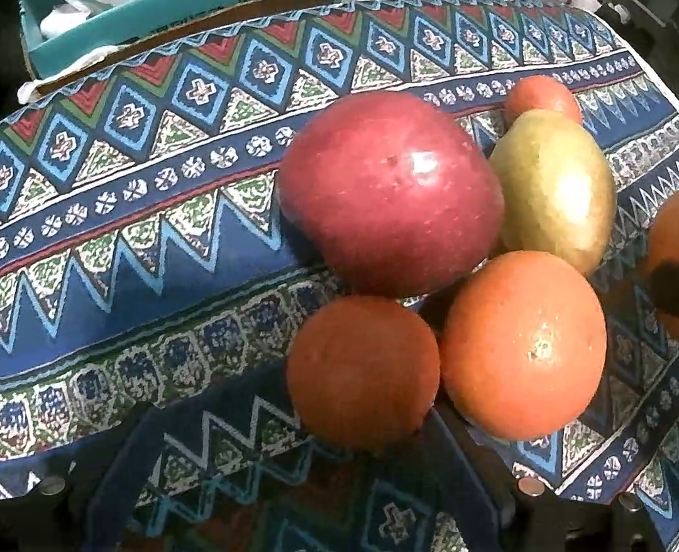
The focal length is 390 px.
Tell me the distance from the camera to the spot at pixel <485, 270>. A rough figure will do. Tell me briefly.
It's roughly 11 cm from the lens.
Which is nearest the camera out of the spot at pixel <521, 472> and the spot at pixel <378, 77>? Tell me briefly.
The spot at pixel <521, 472> is closer to the camera.
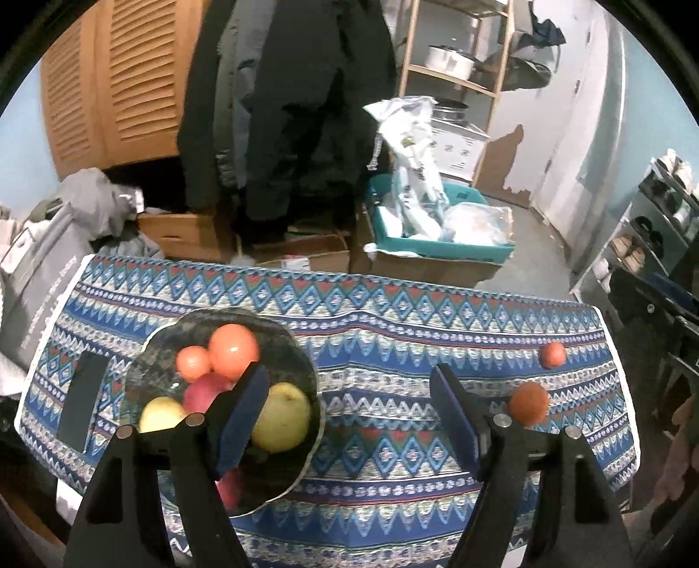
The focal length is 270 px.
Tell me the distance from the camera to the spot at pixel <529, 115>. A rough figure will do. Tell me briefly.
It's roughly 110 cm from the lens.
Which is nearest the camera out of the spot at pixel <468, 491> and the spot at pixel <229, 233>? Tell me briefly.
The spot at pixel <468, 491> is closer to the camera.
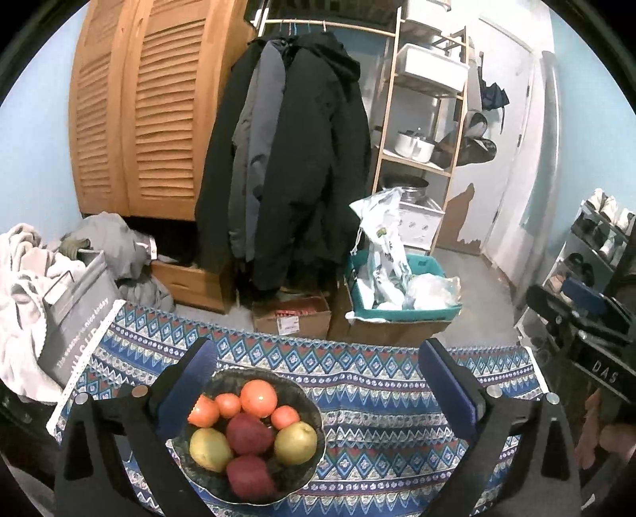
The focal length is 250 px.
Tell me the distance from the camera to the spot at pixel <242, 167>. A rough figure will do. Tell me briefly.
It's roughly 55 cm from the lens.
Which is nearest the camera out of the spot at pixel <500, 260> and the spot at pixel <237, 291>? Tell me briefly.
The spot at pixel <237, 291> is closer to the camera.
